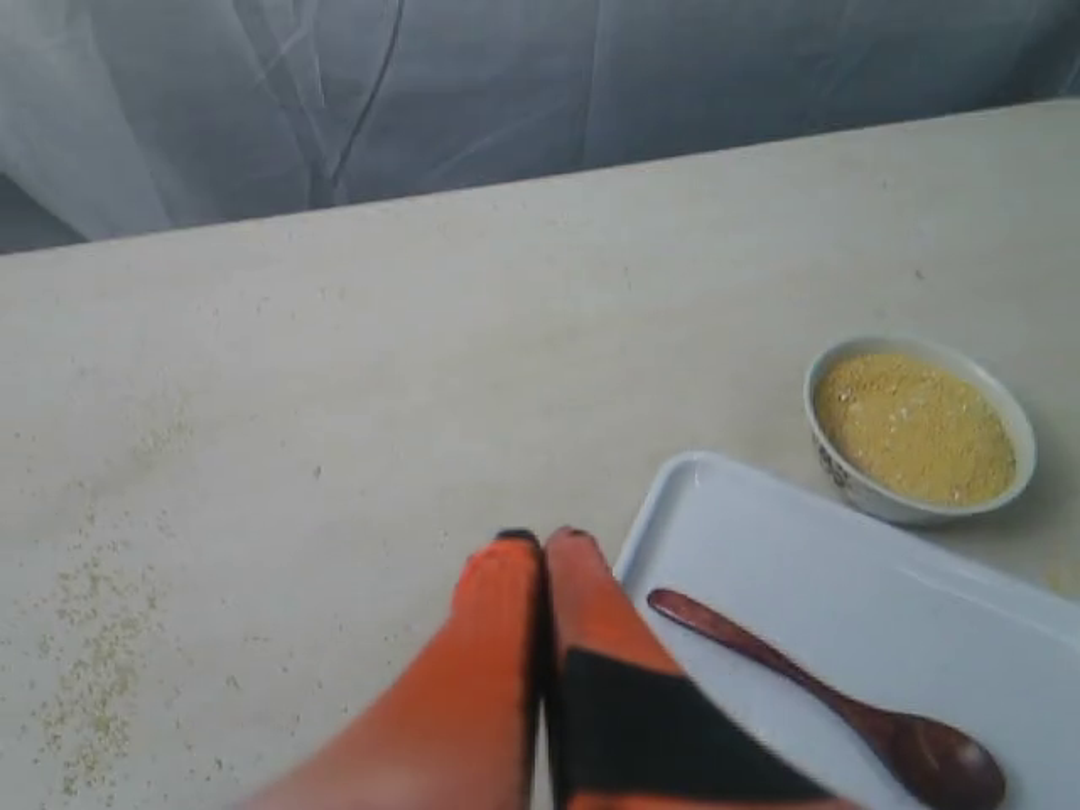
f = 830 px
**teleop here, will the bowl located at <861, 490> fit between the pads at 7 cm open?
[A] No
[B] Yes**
[A]

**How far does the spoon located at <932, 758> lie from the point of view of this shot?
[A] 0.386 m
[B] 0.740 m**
[A]

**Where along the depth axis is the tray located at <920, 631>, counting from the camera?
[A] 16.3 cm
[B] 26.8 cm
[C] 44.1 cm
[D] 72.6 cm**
[C]

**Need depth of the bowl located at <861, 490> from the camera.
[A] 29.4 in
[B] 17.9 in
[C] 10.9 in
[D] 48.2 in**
[B]

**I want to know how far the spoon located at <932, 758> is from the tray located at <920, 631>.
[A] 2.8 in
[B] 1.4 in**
[A]

